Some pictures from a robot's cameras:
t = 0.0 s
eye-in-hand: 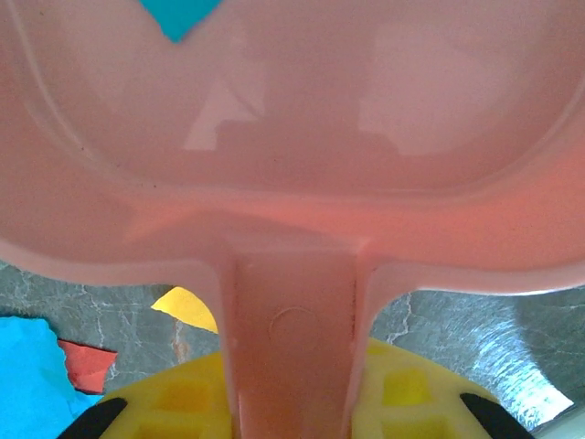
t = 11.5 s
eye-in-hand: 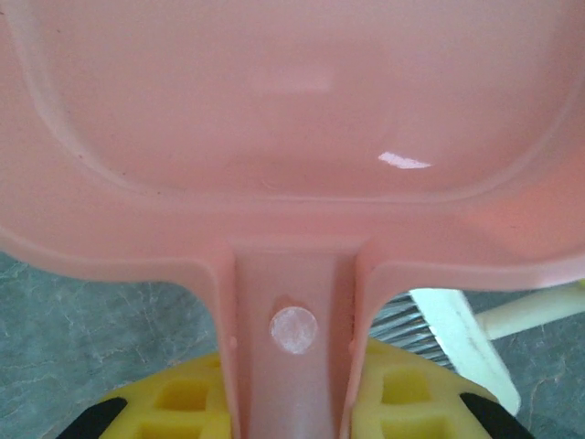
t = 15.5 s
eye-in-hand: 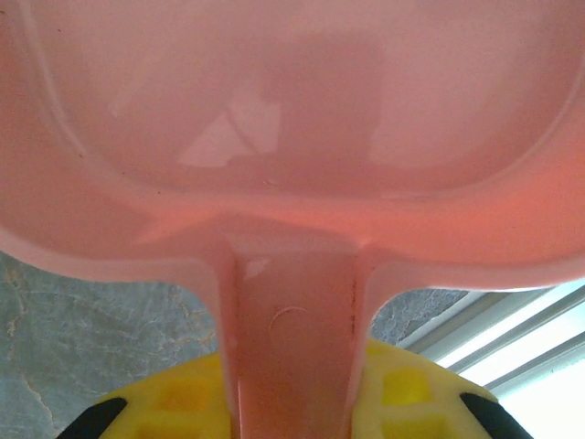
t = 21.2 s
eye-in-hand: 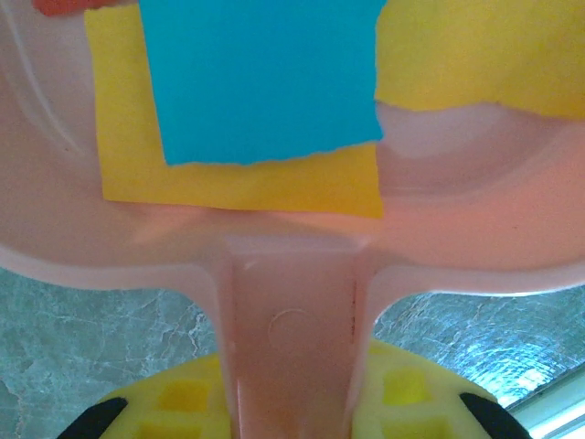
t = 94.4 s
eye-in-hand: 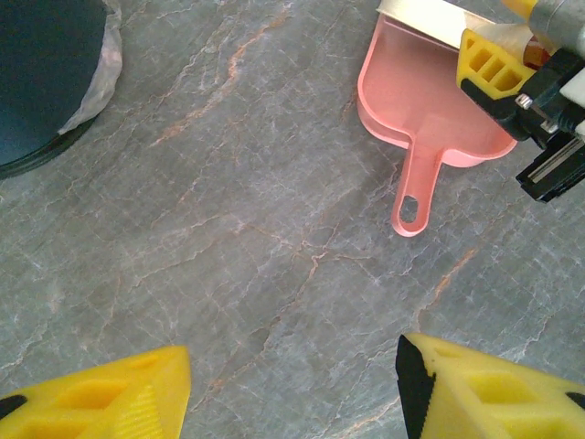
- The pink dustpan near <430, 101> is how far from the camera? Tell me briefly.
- Estimated at 31.7 cm.
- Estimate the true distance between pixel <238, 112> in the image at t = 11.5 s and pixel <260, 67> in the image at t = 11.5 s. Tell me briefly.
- Around 1.1 cm.
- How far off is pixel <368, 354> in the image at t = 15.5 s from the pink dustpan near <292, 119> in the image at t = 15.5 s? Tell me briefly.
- Around 5.3 cm, point to point.
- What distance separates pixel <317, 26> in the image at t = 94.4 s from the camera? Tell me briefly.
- 32.6 cm or so.
